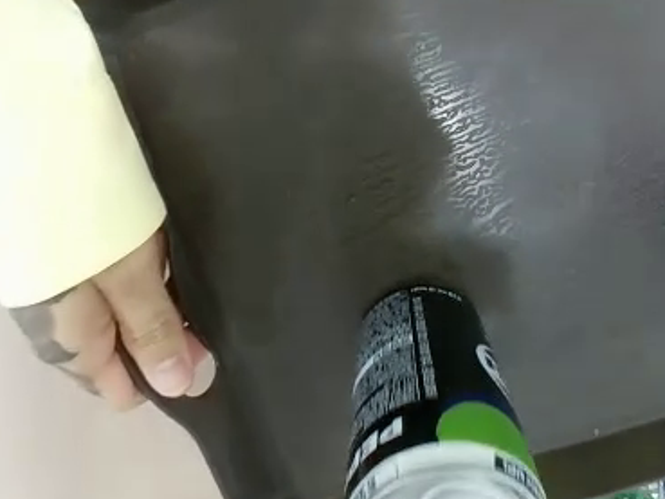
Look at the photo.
the point at <240, 24> range from camera: 0.259m
nearer to lens (the point at <289, 121> / the point at <370, 417>): The point at <370, 417>
depth reading for the point at <597, 440>: 0.290m
the point at <13, 382> depth: 0.479m
camera depth of the point at <606, 145>: 0.257m
distance from the point at <606, 145> to the point at <289, 121>: 0.133m
